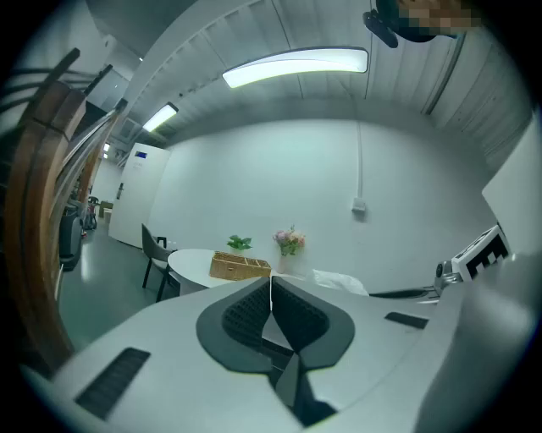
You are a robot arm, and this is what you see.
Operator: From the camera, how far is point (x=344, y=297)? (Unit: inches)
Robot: That's 2.6 inches.
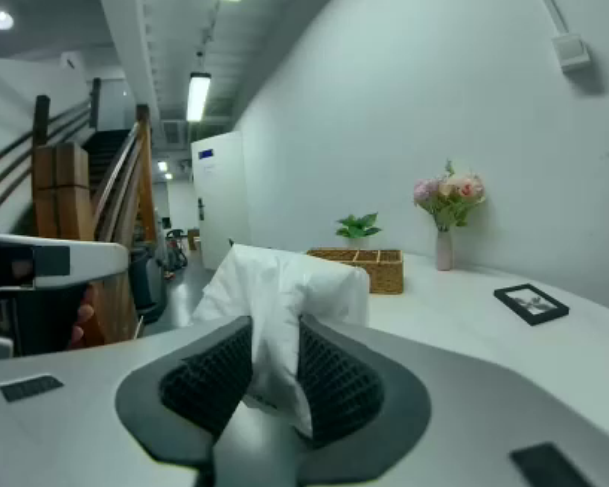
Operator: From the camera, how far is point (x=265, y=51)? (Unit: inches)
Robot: That's 71.9 inches.
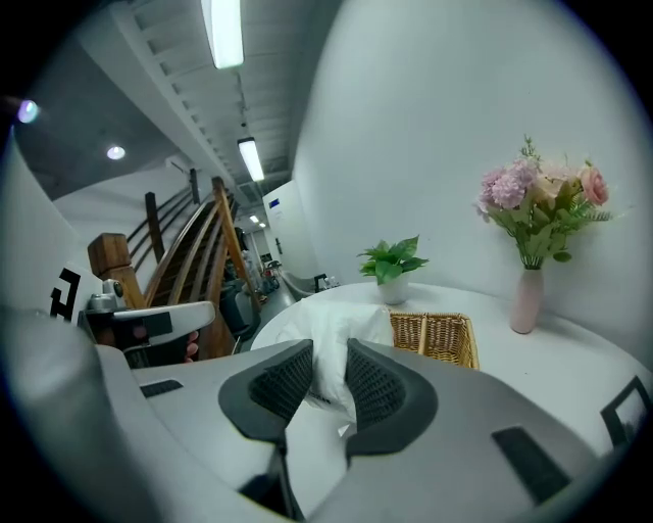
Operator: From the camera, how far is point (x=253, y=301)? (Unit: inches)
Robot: That's 95.7 inches.
